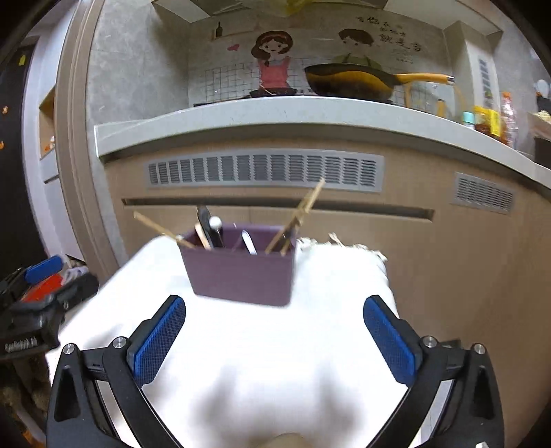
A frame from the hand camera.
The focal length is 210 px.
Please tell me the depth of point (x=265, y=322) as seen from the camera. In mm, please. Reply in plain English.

Close to 306 millimeters.

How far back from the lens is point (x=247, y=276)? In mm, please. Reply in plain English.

That's 311 millimeters.

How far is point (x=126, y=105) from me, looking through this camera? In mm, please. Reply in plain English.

Maybe 521 millimeters.

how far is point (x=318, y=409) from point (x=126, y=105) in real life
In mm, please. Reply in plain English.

They're about 951 millimeters apart.

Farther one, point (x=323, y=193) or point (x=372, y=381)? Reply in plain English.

I'd go with point (x=323, y=193).

